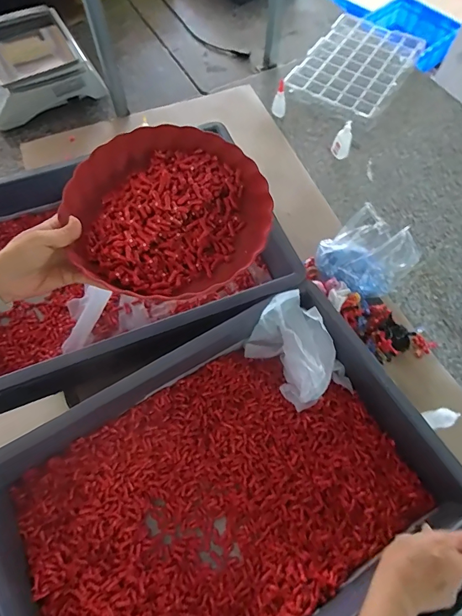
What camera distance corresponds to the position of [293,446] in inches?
24.38

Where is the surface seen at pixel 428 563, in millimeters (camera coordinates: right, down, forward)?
(227, 293, 426)

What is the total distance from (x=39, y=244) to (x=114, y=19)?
1307 mm

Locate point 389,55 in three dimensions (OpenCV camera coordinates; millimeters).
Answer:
(480, -766, 1125)

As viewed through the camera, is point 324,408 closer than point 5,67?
Yes

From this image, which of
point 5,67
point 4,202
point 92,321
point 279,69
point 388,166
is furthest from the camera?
point 5,67

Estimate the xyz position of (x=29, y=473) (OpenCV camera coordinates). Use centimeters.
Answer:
(-32.4, 26.4, 59.4)

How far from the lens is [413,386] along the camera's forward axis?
2.363 feet

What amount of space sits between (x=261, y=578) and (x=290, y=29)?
4.983 feet

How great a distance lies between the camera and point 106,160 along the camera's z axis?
0.477 metres

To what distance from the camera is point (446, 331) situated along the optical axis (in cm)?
74.8

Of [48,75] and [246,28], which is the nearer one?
[48,75]

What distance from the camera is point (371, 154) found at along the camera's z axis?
3.158 ft

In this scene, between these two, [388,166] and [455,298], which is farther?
[388,166]

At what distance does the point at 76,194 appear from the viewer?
1.535 feet

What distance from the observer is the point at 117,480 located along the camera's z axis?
58.7 centimetres

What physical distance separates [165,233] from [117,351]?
236mm

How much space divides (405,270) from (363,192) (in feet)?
0.810

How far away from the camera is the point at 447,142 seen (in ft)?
3.249

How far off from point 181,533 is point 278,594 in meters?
0.162

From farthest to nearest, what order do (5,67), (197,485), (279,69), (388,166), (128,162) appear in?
1. (5,67)
2. (279,69)
3. (388,166)
4. (197,485)
5. (128,162)

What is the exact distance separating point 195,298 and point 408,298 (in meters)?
0.441

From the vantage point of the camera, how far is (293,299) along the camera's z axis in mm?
636
